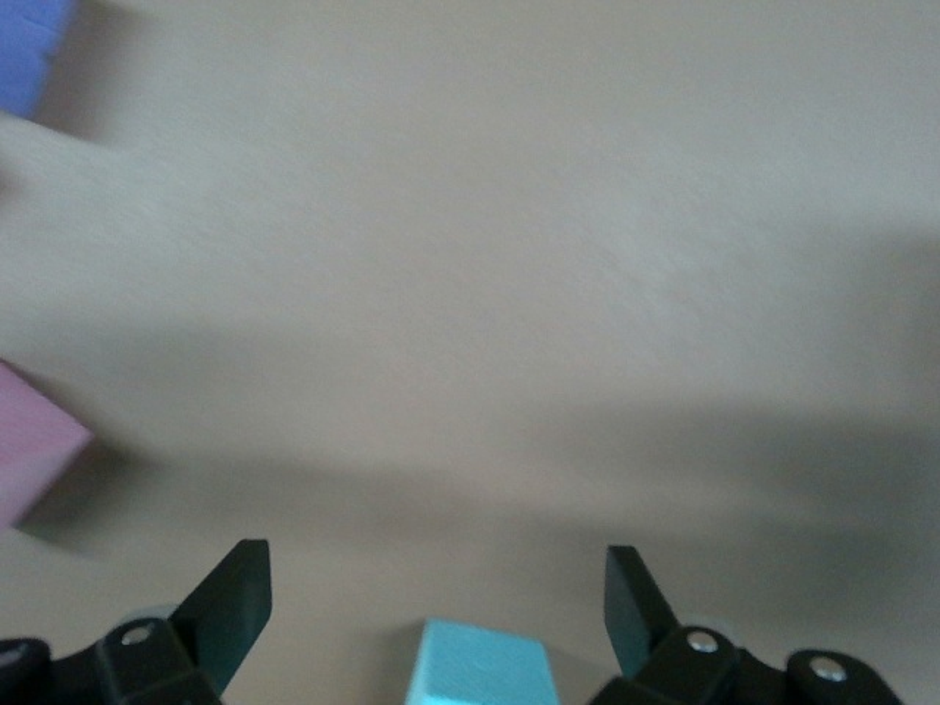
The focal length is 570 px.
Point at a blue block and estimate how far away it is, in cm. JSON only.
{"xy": [467, 664], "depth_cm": 24.1}
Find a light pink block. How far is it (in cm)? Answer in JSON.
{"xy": [40, 439], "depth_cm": 23.8}
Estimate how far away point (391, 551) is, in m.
0.277
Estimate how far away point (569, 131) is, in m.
0.259
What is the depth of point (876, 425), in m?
0.280
